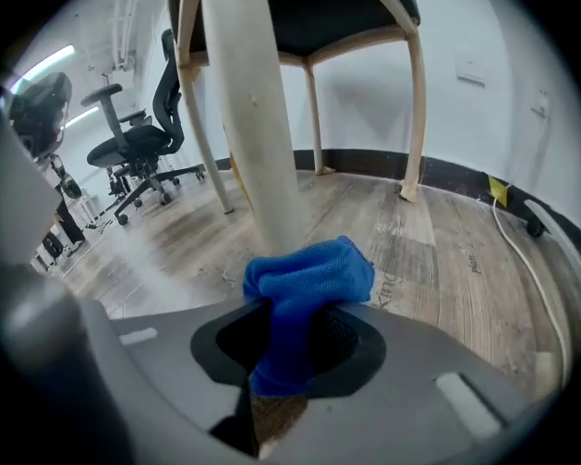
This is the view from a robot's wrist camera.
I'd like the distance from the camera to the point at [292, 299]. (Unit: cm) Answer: 9 cm
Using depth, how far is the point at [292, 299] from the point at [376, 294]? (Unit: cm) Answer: 11 cm
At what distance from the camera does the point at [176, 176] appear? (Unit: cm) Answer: 82 cm
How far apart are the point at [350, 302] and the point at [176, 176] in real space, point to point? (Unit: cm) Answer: 123 cm
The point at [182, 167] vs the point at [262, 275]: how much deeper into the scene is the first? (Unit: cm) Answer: 148 cm
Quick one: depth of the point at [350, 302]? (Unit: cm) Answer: 8 cm
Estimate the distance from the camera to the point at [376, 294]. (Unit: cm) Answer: 13 cm
